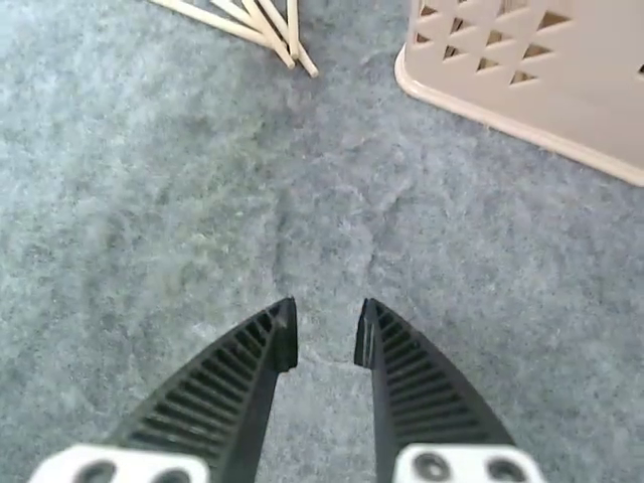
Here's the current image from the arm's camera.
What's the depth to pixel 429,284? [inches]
~8.1 in.
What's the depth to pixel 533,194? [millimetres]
~217 mm.
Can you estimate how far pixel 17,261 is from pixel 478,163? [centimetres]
~22.8 cm.
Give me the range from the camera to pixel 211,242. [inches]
~8.5 in.
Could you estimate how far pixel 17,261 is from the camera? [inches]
~8.6 in.
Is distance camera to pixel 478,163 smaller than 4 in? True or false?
False.
